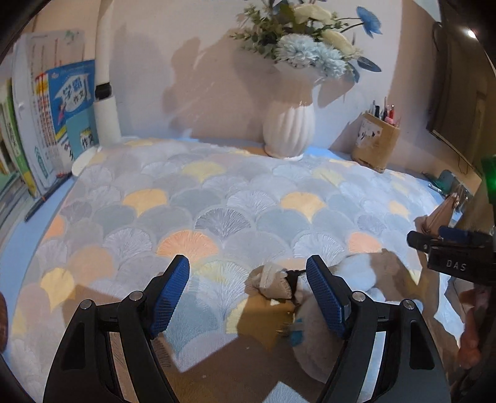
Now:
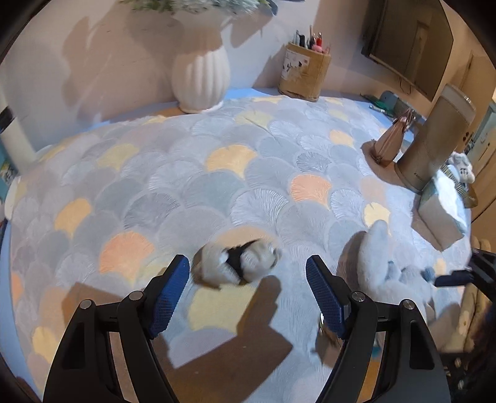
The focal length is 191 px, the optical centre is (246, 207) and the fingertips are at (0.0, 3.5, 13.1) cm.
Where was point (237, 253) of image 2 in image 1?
[295, 274]
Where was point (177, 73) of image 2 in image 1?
[270, 118]
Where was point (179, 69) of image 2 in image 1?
[273, 114]
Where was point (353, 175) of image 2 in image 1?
[403, 243]
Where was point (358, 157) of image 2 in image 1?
[410, 228]
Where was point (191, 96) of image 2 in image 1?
[279, 142]
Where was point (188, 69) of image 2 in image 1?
[281, 117]
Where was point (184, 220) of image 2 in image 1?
[252, 239]
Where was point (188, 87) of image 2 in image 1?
[278, 133]
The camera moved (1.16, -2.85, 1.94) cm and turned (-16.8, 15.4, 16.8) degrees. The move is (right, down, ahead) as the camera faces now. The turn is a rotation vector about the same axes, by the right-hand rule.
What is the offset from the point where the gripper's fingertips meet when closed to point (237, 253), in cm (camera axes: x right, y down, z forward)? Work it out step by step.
Match in image 1: (295, 274)
Lens distortion: small
With the camera's turn undone = (295, 274) rotated by (16.8, -15.4, -16.8) degrees = (250, 206)
Parallax in y = 206 − 253 = -47 px
Pixels from centre = 206 − 207 = -1 px
Depth = (focal length × move down − pixels from centre × move ahead) ÷ parallax = (191 × (-2.85) − (-1) × 1.94) ÷ (-47) = (-544.35 − (-1.94)) ÷ (-47) = -542.41 ÷ (-47) = 11.5 cm
Right of the camera = (x − centre x) × depth ÷ focal length = (237 − 246) × 11.5 ÷ 191 = -0.5 cm
Down from the camera = (y − centre y) × depth ÷ focal length = (253 − 207) × 11.5 ÷ 191 = 2.8 cm
From the fingertips = (right, down, depth) − fingertips = (-0.5, 2.8, 11.5) − (0.0, 3.5, 13.1) = (-0.5, -0.7, -1.6) cm
Between the fingers? yes
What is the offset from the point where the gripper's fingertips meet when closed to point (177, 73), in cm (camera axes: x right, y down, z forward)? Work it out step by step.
Match in image 1: (270, 118)
Lens distortion: too large to triangulate
Estimated depth ≈ 20.5 cm
Right of the camera ≈ -9.5 cm
Down from the camera ≈ -18.5 cm
From the fingertips = (right, down, depth) − fingertips = (-9.5, -18.5, 20.5) − (0.0, 3.5, 13.1) = (-9.5, -22.0, 7.4) cm
Between the fingers? no
